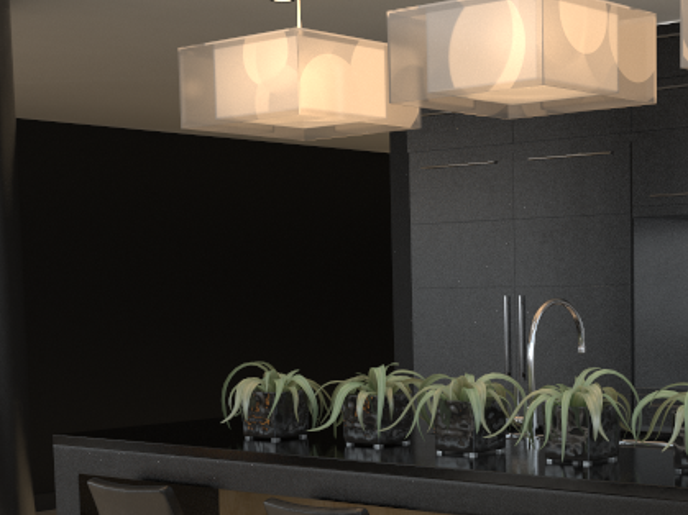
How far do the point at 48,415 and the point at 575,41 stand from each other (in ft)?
24.0

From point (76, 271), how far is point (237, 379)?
67.2 inches

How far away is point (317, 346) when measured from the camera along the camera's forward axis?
12.4m

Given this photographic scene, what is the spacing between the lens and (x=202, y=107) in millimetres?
4738

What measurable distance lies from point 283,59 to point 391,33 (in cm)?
44

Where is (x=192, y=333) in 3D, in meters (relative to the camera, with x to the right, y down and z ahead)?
(-1.16, 0.60, 11.46)

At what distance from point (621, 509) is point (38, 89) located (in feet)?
21.2

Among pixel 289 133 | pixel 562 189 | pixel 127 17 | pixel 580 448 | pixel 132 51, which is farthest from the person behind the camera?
pixel 132 51

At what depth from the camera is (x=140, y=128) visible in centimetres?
1118

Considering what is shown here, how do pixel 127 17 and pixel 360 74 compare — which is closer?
pixel 360 74

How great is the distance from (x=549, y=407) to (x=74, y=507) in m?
1.81

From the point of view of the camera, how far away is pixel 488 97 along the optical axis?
428 cm

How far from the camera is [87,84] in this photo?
29.0 feet

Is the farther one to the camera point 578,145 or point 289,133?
point 578,145

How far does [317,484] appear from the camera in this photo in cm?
396

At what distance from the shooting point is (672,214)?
6.73m

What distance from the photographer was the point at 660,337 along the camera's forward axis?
706 centimetres

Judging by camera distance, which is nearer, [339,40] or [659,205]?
[339,40]

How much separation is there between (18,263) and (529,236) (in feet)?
8.44

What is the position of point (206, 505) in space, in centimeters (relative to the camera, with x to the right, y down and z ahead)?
(-48, 87, 508)

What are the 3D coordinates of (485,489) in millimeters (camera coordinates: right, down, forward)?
(347, 573, 3544)

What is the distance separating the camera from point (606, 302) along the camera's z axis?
6.99 meters

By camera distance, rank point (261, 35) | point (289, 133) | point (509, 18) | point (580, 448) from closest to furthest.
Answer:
point (580, 448) → point (509, 18) → point (261, 35) → point (289, 133)
